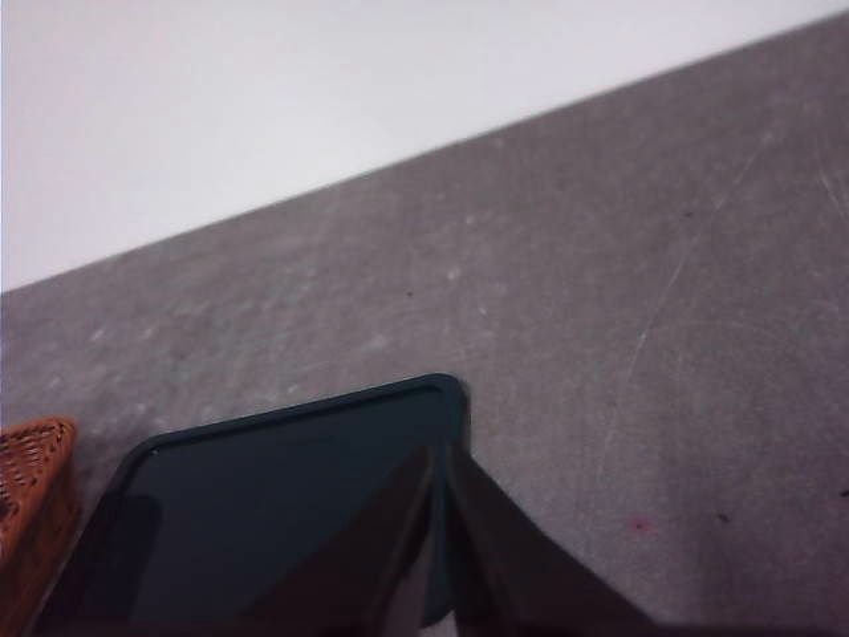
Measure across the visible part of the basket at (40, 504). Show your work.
Physical size ≈ 12.0 cm
Opposite edges: (39, 420), (39, 603)
Apparent size = 603 − 420 = 183 px
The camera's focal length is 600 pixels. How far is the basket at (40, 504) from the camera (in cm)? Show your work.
Depth = focal length × physical size ÷ apparent size = 600 × 12.0 ÷ 183 = 39.3 cm
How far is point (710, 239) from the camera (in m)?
0.42
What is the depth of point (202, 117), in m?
0.71
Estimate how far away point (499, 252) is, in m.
0.50
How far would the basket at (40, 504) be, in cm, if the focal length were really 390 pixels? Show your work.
Depth = focal length × physical size ÷ apparent size = 390 × 12.0 ÷ 183 = 25.6 cm
